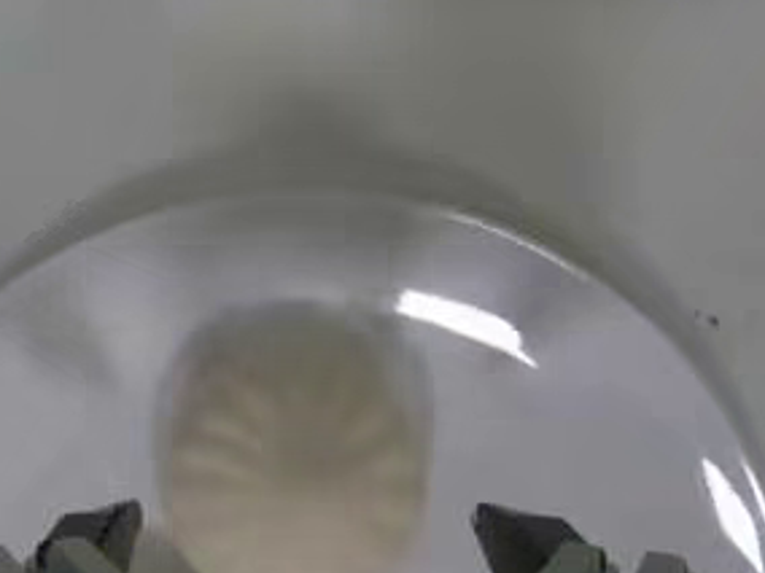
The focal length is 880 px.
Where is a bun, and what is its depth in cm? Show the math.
Pixel: (294, 447)
Edge pixels: (160, 451), (429, 451)
Apparent span = 429 - 160 = 269 px
Real span ≈ 7.7 cm
Distance from the camera = focal length × real span / apparent span = 880 × 7.7 / 269 = 25.2 cm
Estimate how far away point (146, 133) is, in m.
0.28
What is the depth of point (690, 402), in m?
0.27
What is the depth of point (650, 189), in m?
0.31
